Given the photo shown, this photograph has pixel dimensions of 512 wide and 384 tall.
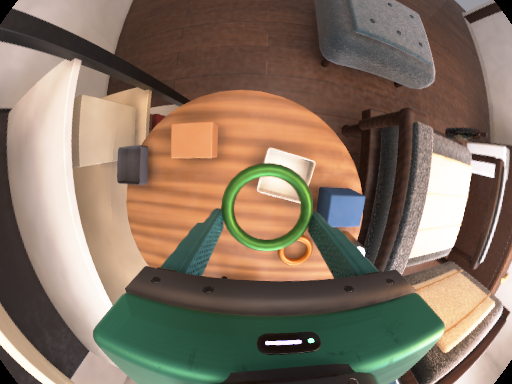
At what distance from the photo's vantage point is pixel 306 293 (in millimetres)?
64

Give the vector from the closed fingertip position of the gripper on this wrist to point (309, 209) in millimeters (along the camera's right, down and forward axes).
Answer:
(44, -14, -18)

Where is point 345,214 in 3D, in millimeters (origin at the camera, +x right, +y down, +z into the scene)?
(198, 50, 374)

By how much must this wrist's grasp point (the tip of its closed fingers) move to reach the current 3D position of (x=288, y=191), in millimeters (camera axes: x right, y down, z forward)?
(68, -34, 244)

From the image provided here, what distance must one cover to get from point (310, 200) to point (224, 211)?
90 millimetres

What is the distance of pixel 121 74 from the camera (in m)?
0.399

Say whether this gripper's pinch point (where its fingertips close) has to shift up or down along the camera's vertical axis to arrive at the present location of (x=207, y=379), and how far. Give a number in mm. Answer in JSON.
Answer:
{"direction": "down", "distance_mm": 16}

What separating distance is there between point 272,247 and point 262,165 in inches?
3.56

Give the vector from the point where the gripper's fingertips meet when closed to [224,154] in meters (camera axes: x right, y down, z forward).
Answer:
(-0.088, -0.123, 0.230)

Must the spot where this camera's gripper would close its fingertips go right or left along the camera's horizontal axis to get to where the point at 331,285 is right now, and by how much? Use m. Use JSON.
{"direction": "right", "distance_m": 0.020}

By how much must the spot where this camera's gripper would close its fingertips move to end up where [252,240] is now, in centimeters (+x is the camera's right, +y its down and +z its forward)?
(-1.6, 2.1, -0.7)

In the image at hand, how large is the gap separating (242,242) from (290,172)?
0.299 feet

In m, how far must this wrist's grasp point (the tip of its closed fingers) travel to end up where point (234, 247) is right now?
0.319

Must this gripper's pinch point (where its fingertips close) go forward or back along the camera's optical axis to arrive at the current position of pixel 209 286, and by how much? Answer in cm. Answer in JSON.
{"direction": "back", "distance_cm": 13.9}

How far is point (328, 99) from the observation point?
114.5 centimetres

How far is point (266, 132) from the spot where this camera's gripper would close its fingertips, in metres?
0.277

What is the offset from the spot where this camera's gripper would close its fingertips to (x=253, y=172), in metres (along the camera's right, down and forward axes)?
(-0.014, -0.051, -0.025)

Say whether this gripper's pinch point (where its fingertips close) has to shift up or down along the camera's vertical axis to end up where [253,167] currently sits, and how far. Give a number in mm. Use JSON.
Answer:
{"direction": "up", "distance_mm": 57}

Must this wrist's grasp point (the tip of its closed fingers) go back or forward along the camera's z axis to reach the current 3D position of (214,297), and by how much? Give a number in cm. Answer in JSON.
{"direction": "back", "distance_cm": 14.5}

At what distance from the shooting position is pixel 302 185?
0.182 metres
